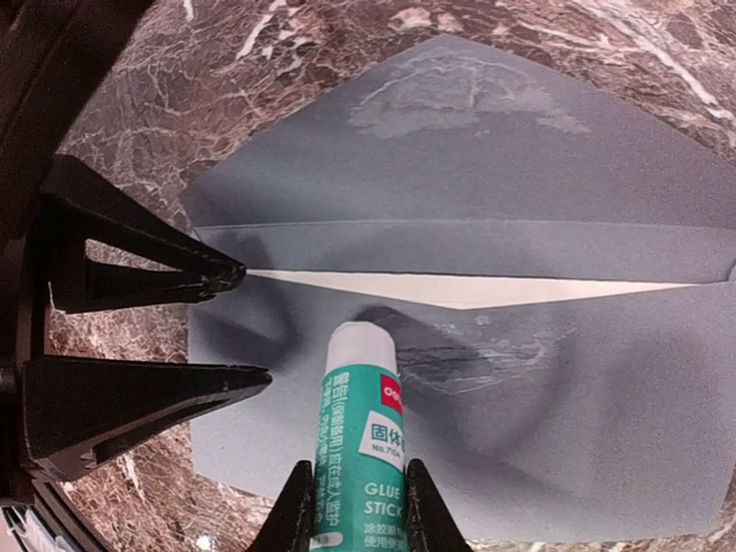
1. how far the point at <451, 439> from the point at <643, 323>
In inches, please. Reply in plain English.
Straight line: 2.9 inches.
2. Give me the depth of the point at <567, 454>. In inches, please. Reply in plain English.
Depth: 4.3 inches.
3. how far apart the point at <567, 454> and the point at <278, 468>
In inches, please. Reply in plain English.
It's about 4.2 inches.
